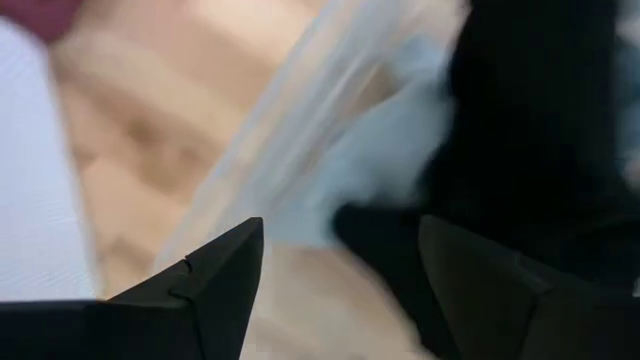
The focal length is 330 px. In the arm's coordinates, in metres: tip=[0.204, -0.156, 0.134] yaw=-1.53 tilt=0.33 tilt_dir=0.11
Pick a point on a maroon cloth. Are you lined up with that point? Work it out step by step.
Maroon cloth: at (43, 15)
Going straight down, the gripper lands at: (340, 206)
Error right in the picture: about -0.207 m
Error up in the picture: about 0.131 m
Picture right, in the arm's axes = (cos(yaw), sin(yaw)) = (cos(-1.53), sin(-1.53)) = (0.041, -0.999)
Picture up, in the arm's axes = (-sin(yaw), cos(yaw)) = (0.999, 0.041)
Move = error right * picture right + error up * picture up = -0.207 * (0.041, -0.999) + 0.131 * (0.999, 0.041) = (0.122, 0.212) m
Target = tip + move = (0.204, -0.156) + (0.122, 0.212) = (0.326, 0.056) m
Length of the move = sqrt(0.122^2 + 0.212^2) = 0.245 m
Lined up (within 0.02 m)? 0.245 >= 0.02, so no
